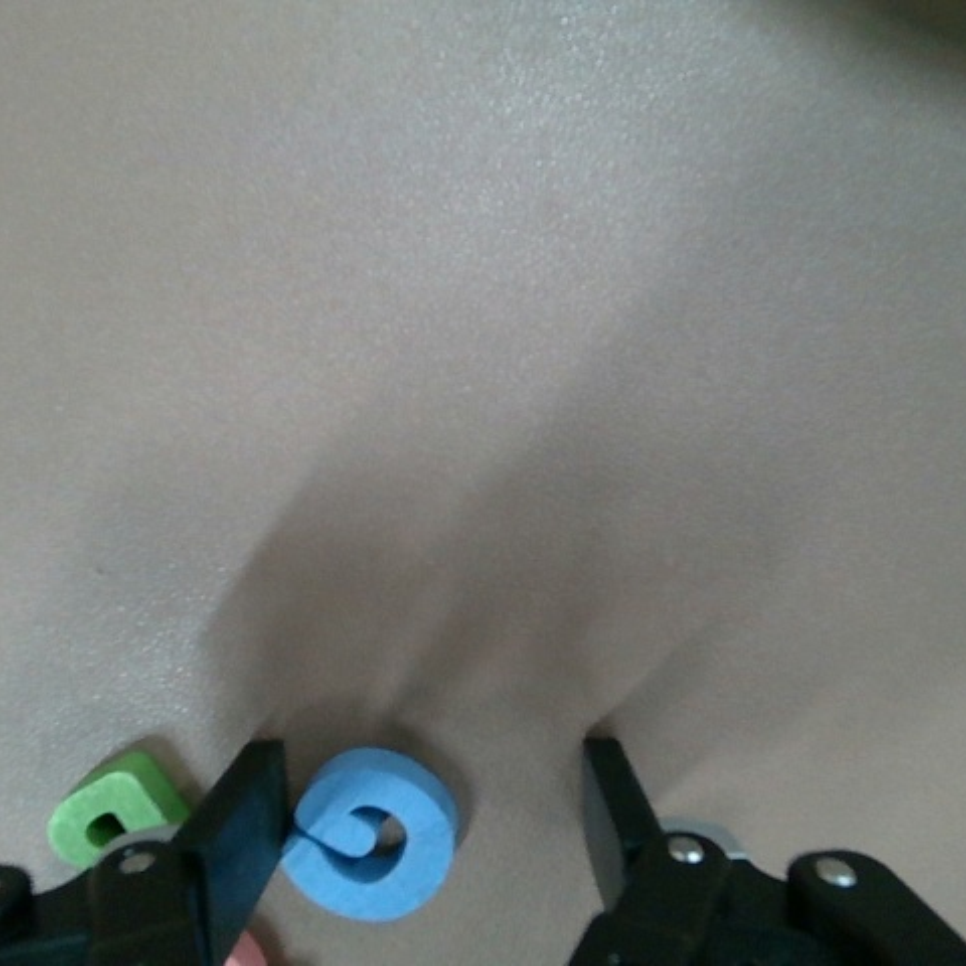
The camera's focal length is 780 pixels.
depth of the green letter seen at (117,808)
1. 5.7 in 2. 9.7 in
1
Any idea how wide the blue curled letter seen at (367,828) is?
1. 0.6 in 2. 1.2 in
2
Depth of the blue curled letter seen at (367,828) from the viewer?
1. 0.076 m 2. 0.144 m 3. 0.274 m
2
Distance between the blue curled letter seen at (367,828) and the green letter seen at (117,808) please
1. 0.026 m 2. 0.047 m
2
